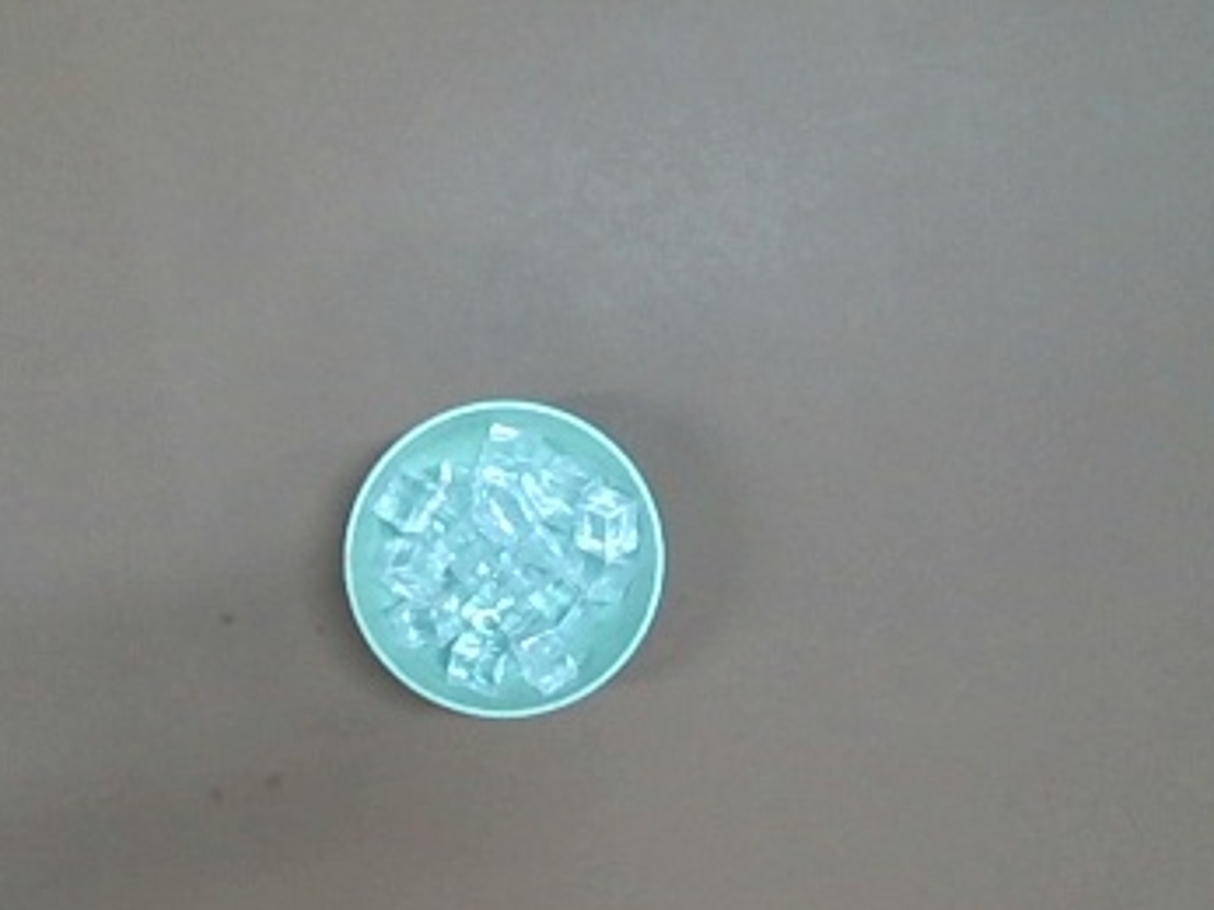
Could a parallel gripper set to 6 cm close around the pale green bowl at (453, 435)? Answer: No.
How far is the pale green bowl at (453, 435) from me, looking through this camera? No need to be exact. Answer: Looking through the camera, the pale green bowl at (453, 435) is about 23 in away.
